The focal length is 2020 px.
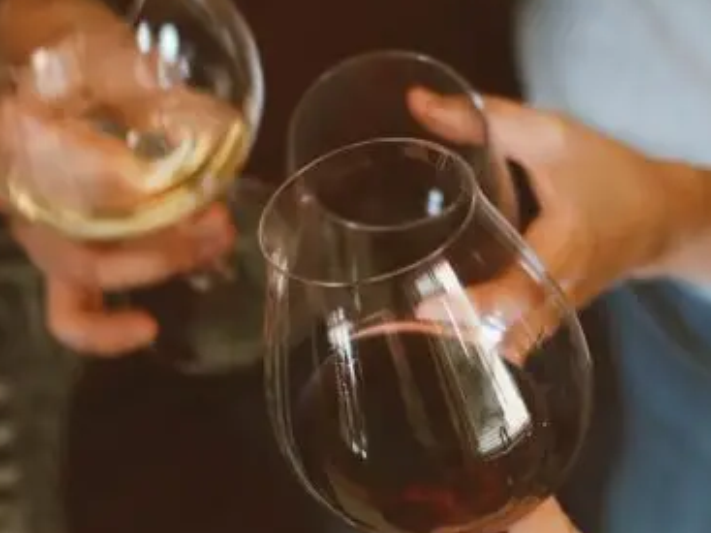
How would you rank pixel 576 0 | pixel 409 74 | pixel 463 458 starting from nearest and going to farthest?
pixel 463 458
pixel 409 74
pixel 576 0

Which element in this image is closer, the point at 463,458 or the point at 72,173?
the point at 463,458

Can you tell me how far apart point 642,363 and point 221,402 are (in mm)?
269

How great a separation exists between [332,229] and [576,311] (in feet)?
0.28

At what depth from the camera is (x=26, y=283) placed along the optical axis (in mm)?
985

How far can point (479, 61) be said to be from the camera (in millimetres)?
1102

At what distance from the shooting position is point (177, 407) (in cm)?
122

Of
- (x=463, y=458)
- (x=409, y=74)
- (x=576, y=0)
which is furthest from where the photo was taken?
(x=576, y=0)

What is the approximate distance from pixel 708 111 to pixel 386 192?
0.27m

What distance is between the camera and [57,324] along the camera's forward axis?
35.0 inches

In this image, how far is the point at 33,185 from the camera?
0.79 m

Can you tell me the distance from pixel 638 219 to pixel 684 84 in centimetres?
17

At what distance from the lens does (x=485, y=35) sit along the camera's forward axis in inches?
43.3

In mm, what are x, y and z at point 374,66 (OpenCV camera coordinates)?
(8, -77, 777)

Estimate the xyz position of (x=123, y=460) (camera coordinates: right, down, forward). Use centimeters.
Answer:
(-14, 12, 126)

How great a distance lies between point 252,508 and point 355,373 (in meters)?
0.72

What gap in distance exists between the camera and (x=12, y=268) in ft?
3.24

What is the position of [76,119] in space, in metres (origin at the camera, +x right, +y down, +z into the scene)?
(-0.11, -0.06, 0.79)

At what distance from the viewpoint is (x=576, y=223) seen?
72 cm

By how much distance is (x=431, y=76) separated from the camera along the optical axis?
0.77 meters

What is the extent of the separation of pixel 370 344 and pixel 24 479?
52 centimetres

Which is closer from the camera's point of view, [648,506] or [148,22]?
[148,22]
